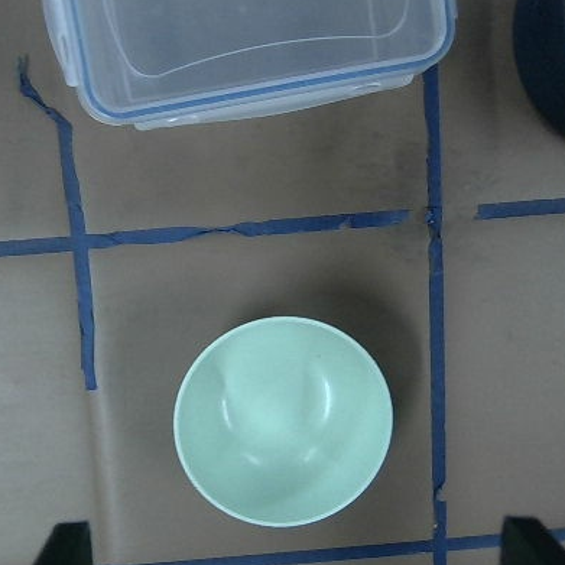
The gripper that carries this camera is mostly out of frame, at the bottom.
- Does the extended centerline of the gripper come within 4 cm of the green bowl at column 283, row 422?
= Nope.
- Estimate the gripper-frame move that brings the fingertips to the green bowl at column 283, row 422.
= Right by 1.5 cm, down by 5.9 cm, forward by 29.8 cm.
